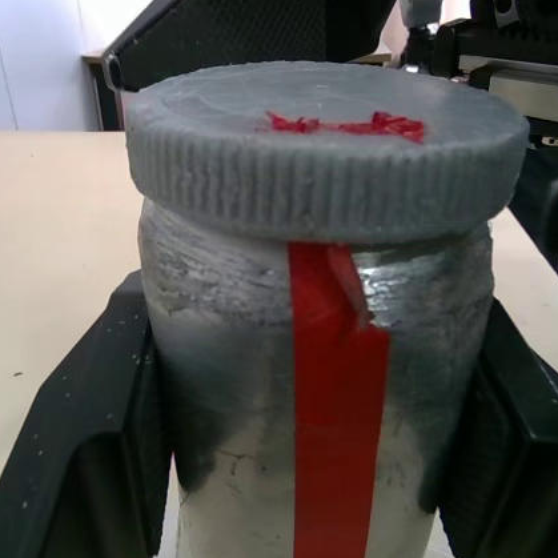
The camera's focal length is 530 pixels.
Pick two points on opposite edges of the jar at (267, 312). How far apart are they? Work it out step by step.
Actual size ≈ 4.1 cm
Edges: (149, 312), (488, 312)
Size in the image = 488 − 149 = 339 px
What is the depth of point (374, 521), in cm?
6.7
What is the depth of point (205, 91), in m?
0.070
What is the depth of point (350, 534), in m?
0.067
